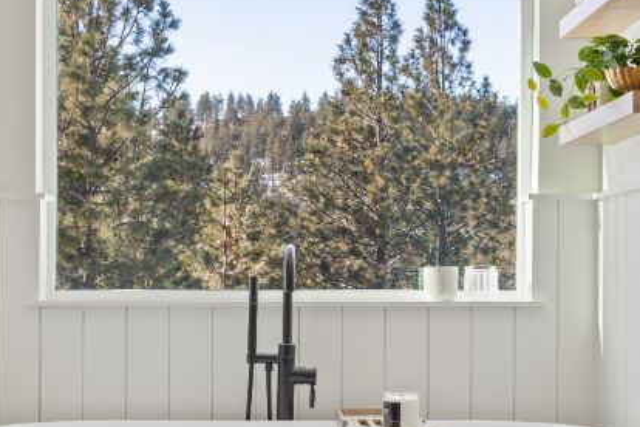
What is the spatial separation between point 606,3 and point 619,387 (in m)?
1.18

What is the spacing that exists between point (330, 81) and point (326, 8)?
25cm

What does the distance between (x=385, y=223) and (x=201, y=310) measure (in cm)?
71

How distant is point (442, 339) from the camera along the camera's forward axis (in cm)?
370

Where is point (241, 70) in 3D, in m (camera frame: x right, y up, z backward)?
(-0.27, 0.50, -3.92)

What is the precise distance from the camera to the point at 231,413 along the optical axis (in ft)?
12.0

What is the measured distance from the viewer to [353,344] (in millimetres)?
3690

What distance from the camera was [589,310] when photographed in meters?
3.72

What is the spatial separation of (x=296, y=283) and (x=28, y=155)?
1.00 meters

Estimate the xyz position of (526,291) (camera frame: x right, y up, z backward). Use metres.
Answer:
(0.70, -0.27, -3.76)

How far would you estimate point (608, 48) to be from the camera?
3.10 m

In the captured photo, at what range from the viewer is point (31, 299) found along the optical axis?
3644mm

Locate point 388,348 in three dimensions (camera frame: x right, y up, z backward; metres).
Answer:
(0.23, -0.45, -3.69)

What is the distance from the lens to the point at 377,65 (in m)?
3.93

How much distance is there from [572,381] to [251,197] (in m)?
1.26

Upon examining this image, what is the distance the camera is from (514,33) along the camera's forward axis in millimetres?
3905

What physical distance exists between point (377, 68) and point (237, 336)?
1062mm

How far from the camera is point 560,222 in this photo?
373 cm
